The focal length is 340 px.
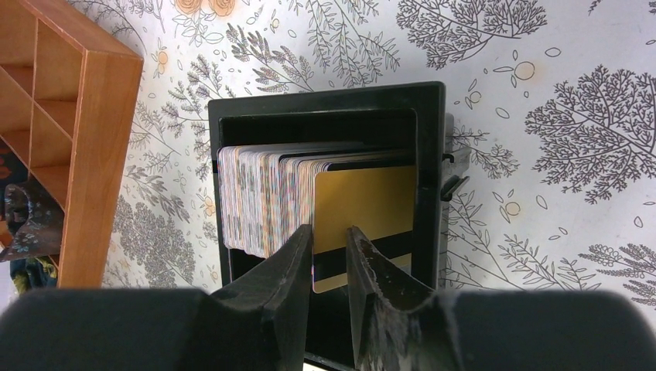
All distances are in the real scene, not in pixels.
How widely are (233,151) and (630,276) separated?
0.203 m

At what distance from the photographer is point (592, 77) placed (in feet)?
0.511

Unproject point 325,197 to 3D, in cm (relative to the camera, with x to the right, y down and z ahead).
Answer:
(-0.2, 0.3, 13.8)

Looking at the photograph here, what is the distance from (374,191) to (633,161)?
122 millimetres

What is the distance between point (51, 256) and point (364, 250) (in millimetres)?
442

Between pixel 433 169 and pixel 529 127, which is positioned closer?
pixel 433 169

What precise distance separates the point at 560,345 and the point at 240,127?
17.1 centimetres

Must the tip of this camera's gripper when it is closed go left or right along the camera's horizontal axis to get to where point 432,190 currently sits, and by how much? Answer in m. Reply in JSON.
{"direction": "right", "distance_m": 0.037}

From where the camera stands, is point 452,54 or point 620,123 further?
point 452,54

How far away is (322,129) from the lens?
0.219 meters

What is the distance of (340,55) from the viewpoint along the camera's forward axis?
21.6 cm

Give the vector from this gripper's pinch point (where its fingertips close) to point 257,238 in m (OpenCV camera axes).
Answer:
(-0.036, 0.006, 0.016)

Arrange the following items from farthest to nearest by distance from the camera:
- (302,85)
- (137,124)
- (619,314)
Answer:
(137,124) > (302,85) > (619,314)

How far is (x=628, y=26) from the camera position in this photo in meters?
0.147

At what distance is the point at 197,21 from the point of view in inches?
10.68

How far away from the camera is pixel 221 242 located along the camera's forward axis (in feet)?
0.611

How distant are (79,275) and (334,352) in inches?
14.07

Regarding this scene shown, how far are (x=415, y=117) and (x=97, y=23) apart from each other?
0.374 m

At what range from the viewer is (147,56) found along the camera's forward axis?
12.23 inches

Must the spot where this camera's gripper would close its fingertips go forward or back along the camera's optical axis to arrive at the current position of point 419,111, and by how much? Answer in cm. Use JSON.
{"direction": "back", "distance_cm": 3.2}

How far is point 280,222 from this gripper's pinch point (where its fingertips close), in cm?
2.3

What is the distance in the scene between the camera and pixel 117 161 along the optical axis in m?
0.353

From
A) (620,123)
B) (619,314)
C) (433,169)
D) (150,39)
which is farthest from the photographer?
(150,39)

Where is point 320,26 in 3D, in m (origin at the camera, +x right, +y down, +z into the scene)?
(-0.007, -0.107, 0.219)

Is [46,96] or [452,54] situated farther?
[46,96]

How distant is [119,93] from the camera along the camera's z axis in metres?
0.313

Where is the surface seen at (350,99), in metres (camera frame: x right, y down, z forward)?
(0.008, -0.036, 0.132)
